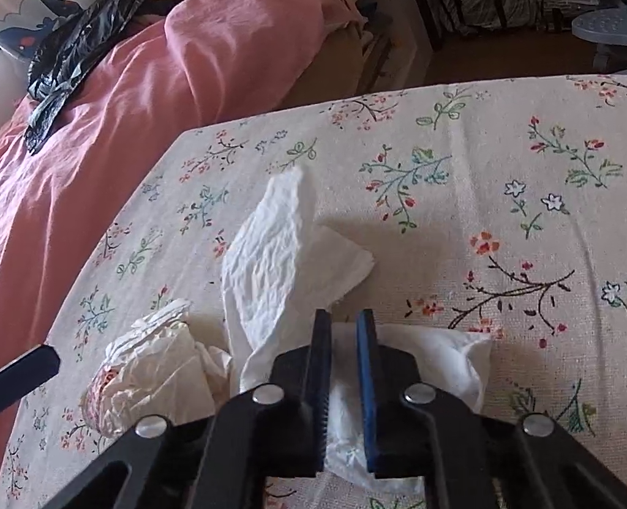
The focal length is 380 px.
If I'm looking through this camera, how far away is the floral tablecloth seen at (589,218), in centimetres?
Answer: Looks like 12.8 centimetres.
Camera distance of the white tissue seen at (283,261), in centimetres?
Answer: The white tissue seen at (283,261) sits about 15.1 centimetres away.
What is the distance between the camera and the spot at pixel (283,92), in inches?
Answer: About 18.1 inches from the camera.
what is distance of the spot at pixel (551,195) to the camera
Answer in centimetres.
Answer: The camera is 14.3 centimetres from the spot at pixel (551,195).
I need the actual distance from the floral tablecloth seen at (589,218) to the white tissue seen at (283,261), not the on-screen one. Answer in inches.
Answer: About 5.2 inches.
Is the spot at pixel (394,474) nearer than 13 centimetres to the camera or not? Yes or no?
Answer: Yes
